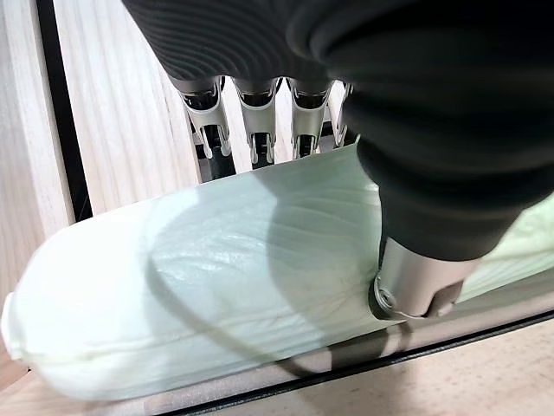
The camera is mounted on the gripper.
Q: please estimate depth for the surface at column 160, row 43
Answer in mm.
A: approx. 72 millimetres
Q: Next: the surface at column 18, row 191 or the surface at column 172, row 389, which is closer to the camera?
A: the surface at column 172, row 389
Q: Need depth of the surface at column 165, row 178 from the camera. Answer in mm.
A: approx. 147 millimetres
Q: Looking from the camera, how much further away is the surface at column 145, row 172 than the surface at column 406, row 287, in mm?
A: approx. 68 millimetres
